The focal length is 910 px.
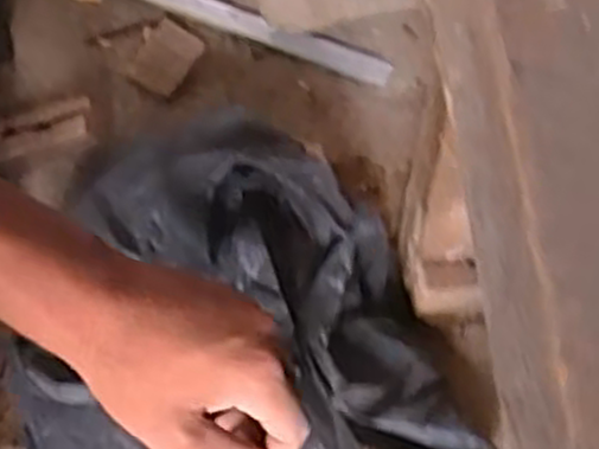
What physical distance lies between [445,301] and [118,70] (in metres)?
0.294

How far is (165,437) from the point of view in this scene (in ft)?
1.301

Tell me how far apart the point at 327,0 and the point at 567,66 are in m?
0.498

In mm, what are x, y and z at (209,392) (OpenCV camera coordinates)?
(-39, 72, 386)

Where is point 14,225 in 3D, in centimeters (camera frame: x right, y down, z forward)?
(-11.3, 0.1, 37.2)

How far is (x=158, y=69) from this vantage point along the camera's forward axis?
0.642 meters

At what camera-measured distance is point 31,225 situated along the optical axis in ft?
1.243

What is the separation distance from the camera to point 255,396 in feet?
1.294

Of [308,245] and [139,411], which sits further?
[308,245]

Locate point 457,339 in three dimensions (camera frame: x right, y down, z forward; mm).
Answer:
(94, 68, 535)

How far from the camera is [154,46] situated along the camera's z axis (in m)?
0.650

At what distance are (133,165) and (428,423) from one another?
0.216m

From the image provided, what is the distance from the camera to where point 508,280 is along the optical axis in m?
0.202

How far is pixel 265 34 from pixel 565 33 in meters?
0.478

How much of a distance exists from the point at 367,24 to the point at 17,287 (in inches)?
14.93

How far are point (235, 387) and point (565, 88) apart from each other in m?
0.236

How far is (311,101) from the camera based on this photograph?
2.123 feet

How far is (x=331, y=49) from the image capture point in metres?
0.663

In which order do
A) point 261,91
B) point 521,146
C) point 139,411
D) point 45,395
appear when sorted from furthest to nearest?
point 261,91, point 45,395, point 139,411, point 521,146

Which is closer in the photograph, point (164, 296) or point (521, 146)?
point (521, 146)

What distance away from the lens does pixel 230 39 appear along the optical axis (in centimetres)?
66.3

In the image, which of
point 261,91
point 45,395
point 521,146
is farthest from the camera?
point 261,91

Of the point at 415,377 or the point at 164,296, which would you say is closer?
the point at 164,296
